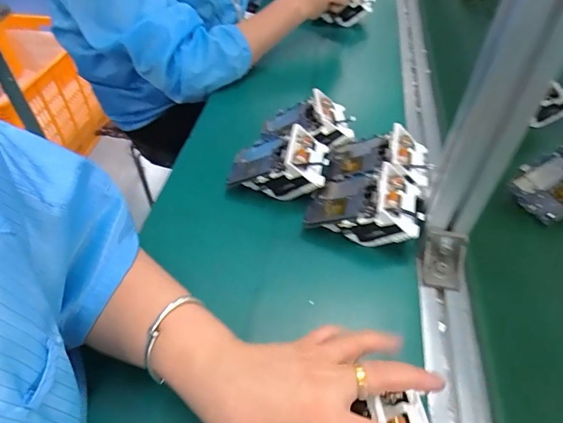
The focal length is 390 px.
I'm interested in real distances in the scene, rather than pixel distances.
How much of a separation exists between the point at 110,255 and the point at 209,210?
0.651ft

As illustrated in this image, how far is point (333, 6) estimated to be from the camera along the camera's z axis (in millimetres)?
690

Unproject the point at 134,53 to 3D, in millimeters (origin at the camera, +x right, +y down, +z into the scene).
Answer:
(-223, -239, 593)

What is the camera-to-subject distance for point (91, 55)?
760mm

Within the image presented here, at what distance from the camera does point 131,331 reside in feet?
0.93

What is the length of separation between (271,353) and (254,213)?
21.2cm

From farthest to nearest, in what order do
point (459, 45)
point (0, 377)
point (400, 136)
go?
1. point (459, 45)
2. point (400, 136)
3. point (0, 377)

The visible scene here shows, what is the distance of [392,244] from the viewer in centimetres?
41.3

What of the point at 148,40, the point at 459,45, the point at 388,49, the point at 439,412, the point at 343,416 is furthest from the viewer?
the point at 459,45

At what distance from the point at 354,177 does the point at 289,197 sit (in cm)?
7.8

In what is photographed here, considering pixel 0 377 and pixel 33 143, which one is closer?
pixel 0 377

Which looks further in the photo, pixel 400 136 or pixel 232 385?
pixel 400 136

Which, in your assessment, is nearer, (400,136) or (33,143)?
(33,143)

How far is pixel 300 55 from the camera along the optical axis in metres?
0.77

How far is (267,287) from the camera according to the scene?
44.7cm

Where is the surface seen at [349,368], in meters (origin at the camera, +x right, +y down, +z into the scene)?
(0.045, 0.103, 0.260)

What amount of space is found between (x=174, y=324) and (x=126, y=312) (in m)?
0.04

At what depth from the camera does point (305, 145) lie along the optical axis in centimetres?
46.7

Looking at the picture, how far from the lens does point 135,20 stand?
0.59 meters

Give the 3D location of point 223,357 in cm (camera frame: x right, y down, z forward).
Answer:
(-3.8, 9.6, 25.7)

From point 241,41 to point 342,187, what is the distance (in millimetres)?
328

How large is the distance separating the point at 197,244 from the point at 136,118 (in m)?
0.49

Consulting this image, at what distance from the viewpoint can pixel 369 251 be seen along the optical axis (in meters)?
0.42
